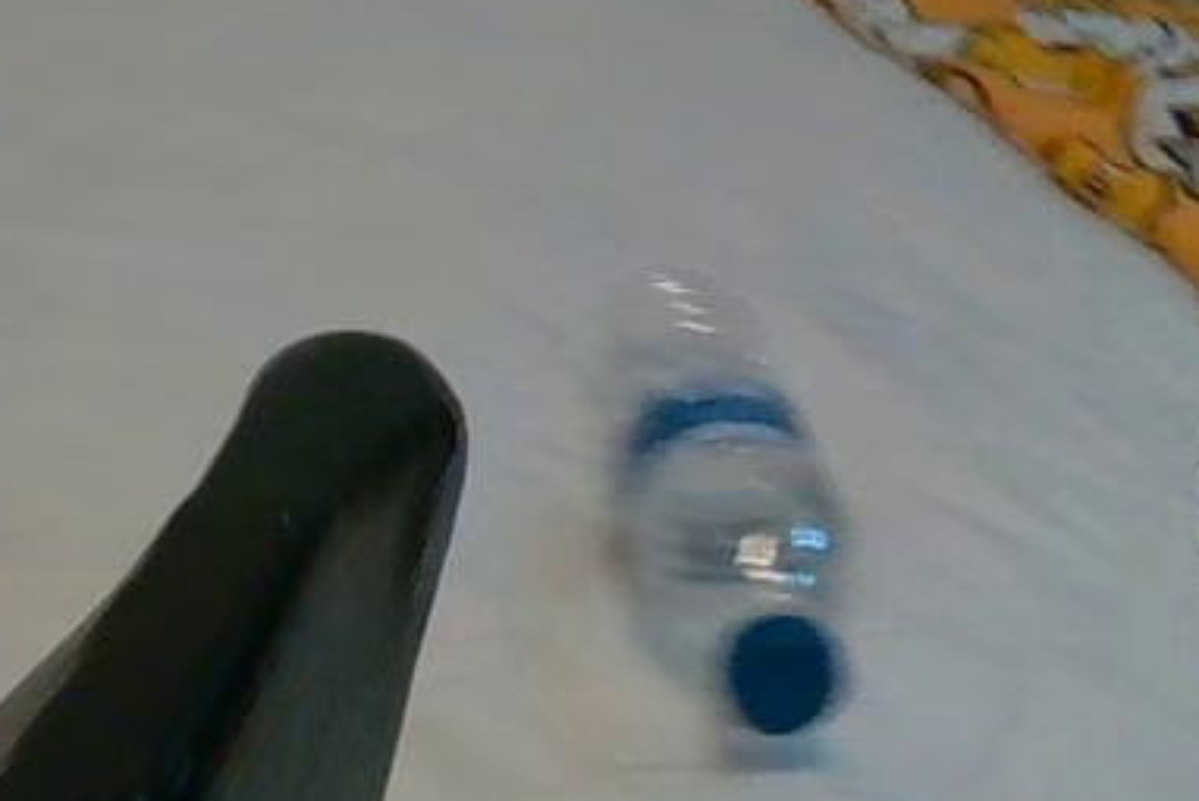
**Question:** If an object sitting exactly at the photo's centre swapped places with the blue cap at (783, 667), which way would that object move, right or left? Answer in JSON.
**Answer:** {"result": "right"}

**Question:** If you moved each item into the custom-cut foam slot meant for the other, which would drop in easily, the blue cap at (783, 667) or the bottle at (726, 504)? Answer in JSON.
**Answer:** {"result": "the blue cap"}

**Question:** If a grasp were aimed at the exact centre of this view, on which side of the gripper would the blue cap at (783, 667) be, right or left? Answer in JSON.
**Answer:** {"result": "right"}

